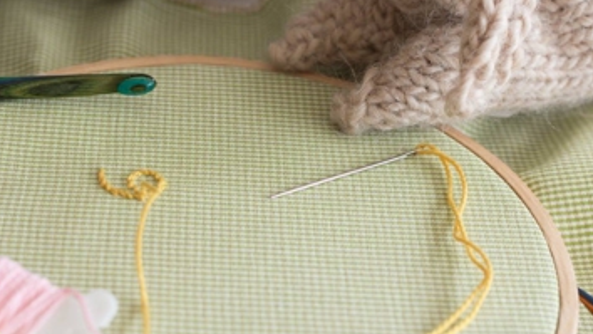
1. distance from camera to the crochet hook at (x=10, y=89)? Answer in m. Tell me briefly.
The crochet hook at (x=10, y=89) has a depth from the camera of 0.432 m.
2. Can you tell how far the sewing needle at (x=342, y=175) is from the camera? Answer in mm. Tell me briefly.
From the viewpoint of this photo, the sewing needle at (x=342, y=175) is 424 mm away.
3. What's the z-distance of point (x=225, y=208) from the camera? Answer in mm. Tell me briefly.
The distance between the lens and point (x=225, y=208) is 411 mm.
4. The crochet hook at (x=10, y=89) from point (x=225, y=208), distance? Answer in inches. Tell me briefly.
The actual distance between the crochet hook at (x=10, y=89) and point (x=225, y=208) is close to 2.8 in.
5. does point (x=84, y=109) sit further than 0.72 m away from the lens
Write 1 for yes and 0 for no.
0
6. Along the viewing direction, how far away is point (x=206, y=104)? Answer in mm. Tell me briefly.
From the lens, point (x=206, y=104) is about 442 mm away.
